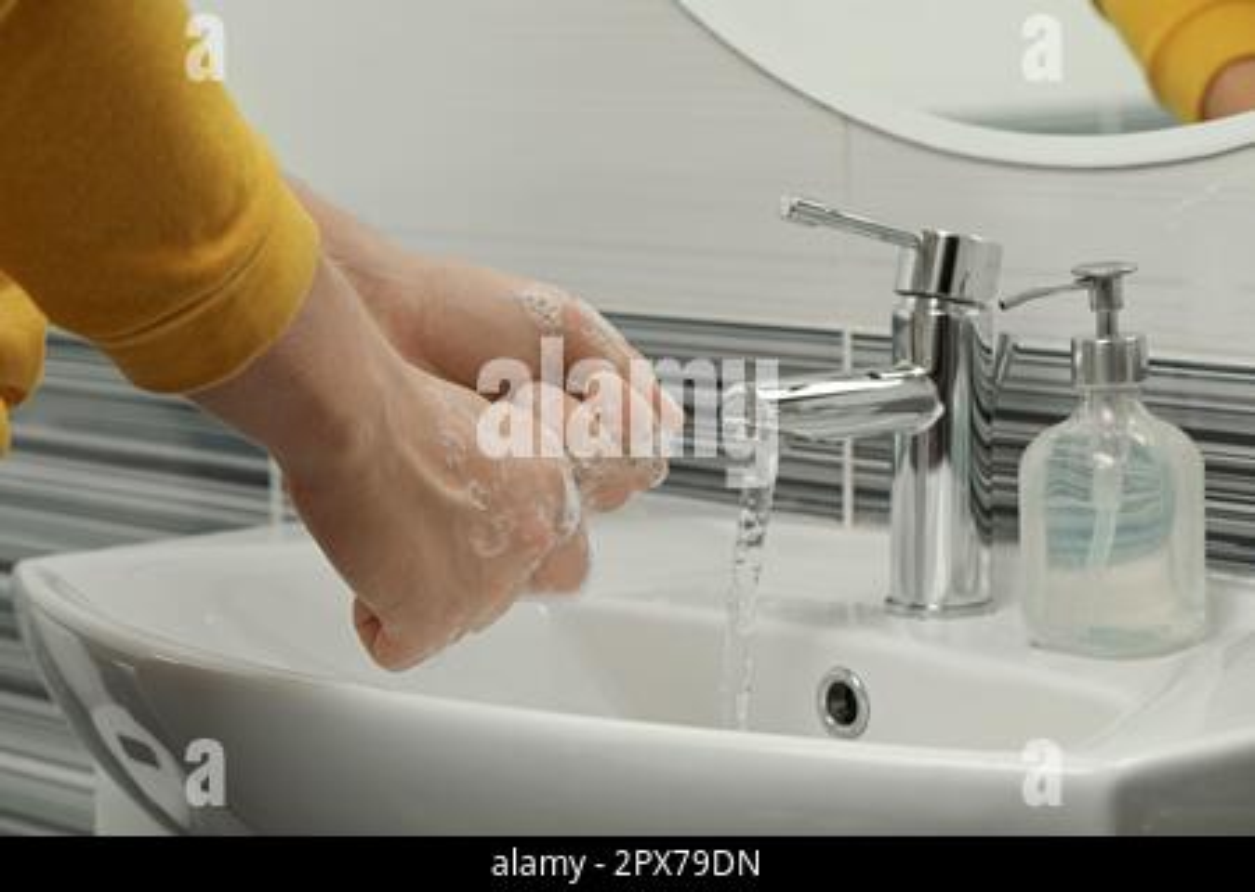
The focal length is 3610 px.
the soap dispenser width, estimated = 0.07 m.
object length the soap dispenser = 0.16 m.
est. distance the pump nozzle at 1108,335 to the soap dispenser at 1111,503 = 0.07 m.
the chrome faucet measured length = 0.16 m.
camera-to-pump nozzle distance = 1.47 m.
